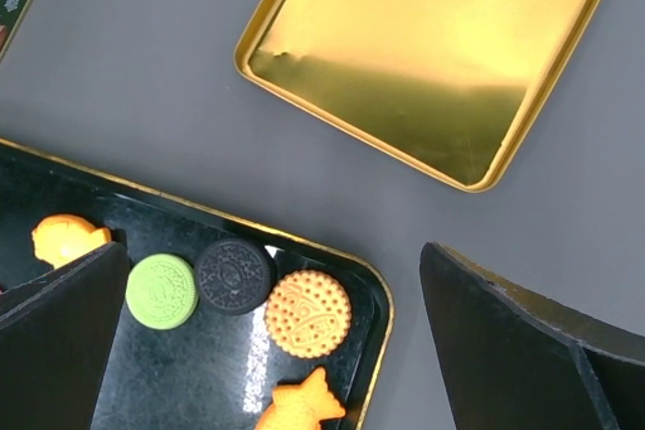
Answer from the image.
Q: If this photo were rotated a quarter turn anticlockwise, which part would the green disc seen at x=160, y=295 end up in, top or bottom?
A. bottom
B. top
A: A
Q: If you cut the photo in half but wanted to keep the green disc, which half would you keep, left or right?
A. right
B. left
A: B
